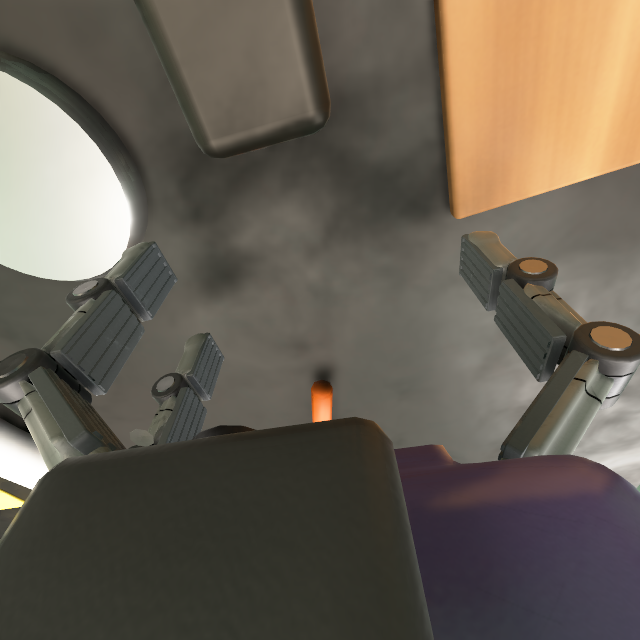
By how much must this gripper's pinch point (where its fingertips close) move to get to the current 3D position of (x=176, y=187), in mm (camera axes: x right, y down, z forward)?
(-71, -47, 5)

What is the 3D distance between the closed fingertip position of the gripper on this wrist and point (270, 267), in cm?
4.7

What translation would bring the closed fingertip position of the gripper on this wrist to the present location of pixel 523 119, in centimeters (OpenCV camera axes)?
(8.4, -6.6, -1.9)

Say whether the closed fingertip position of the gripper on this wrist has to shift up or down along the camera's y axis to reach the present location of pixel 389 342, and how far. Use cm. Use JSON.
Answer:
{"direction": "down", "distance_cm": 3.4}

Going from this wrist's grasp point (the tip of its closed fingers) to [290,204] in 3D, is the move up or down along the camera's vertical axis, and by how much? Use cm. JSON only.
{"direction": "up", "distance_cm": 4.1}

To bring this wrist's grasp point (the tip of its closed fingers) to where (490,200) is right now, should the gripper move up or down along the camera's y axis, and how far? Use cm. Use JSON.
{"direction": "up", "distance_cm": 4.0}

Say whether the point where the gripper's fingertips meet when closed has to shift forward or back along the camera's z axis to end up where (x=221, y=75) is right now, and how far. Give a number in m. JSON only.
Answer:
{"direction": "back", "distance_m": 0.055}

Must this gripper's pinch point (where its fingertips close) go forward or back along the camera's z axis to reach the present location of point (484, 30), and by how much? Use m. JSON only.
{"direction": "back", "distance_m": 0.037}

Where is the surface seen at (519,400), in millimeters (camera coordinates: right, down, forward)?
(172, 69, 278)

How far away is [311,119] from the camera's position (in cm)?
10.7

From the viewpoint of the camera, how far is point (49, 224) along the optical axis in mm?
154

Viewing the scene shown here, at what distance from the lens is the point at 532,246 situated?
0.183 meters

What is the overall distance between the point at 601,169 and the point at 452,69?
87 mm

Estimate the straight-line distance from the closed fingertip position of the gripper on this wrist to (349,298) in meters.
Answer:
0.054

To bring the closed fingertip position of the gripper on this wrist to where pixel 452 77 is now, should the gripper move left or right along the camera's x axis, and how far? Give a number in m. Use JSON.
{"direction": "right", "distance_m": 0.051}

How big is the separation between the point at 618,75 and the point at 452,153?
64mm

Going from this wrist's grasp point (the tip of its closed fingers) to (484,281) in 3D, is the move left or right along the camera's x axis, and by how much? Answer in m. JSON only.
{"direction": "right", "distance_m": 0.063}

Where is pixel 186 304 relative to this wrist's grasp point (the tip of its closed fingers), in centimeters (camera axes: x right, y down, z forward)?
(-8.5, 0.8, 5.0)

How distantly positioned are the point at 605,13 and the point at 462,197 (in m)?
0.072

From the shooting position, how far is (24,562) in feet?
0.073
